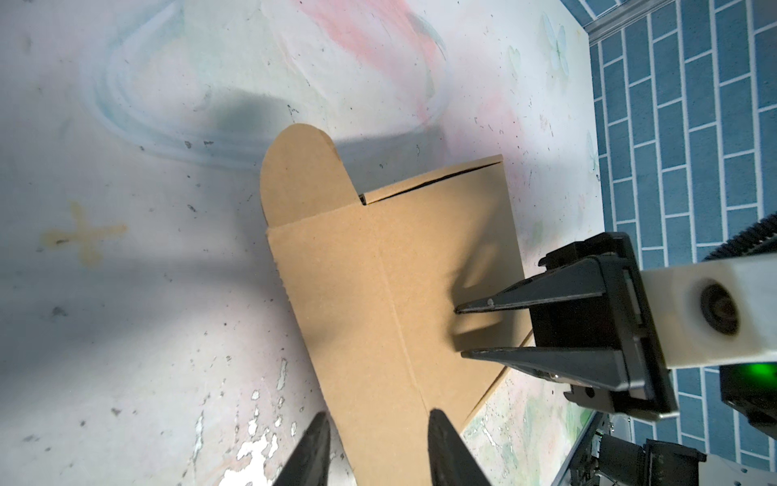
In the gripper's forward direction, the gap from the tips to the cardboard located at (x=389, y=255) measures 6.9 centimetres.
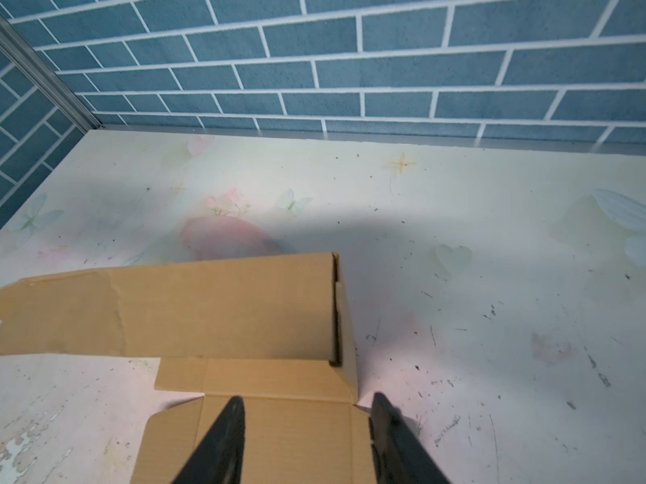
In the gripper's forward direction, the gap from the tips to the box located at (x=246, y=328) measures 3.2 centimetres.
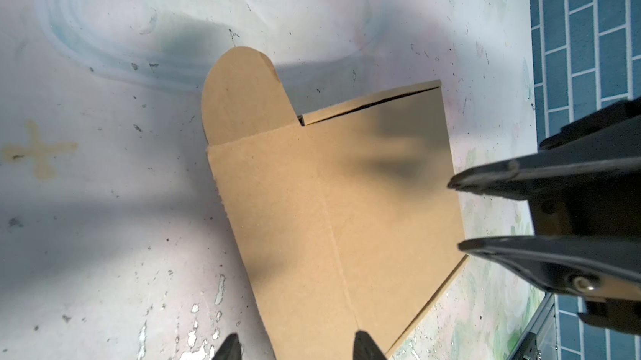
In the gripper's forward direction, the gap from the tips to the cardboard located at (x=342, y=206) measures 6.8 centimetres.
